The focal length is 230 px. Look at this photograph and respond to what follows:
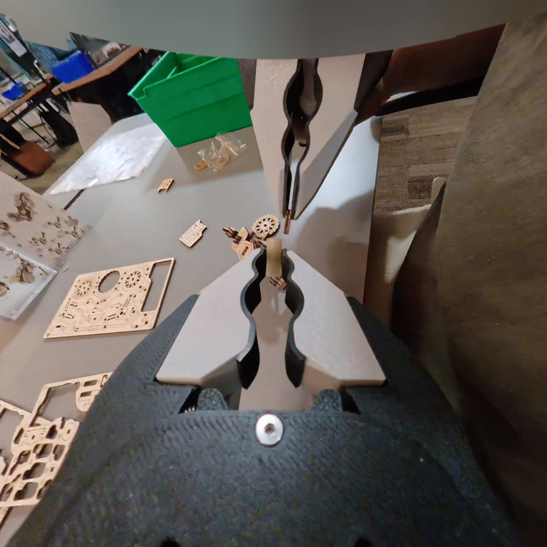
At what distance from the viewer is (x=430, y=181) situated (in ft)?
3.754

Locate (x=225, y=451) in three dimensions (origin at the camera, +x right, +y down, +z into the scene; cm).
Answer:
(-1.0, 3.6, 4.7)

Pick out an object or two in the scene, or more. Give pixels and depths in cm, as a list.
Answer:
- short pale wooden peg (273, 257): 14.5 cm
- partly built wooden model (247, 241): 20.6 cm
- green bin (192, 97): 37.5 cm
- grey table (133, 225): 35.8 cm

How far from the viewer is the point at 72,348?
0.850ft

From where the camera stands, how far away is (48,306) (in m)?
0.313

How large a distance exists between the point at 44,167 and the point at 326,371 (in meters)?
4.852

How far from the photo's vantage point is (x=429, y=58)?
0.216m

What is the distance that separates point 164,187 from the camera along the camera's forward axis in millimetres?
384

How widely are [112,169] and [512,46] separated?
0.629m

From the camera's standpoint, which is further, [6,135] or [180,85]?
[6,135]

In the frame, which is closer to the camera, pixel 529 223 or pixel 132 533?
pixel 132 533

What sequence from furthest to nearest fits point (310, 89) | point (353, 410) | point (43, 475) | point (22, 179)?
point (22, 179)
point (43, 475)
point (310, 89)
point (353, 410)

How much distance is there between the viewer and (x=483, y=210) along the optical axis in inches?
4.53

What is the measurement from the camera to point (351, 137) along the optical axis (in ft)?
0.996

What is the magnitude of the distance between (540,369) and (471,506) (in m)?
0.065

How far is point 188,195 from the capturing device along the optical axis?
35.5cm

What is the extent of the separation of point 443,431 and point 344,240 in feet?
0.606

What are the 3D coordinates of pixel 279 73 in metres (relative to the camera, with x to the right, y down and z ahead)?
(0.003, -0.113, 0.130)
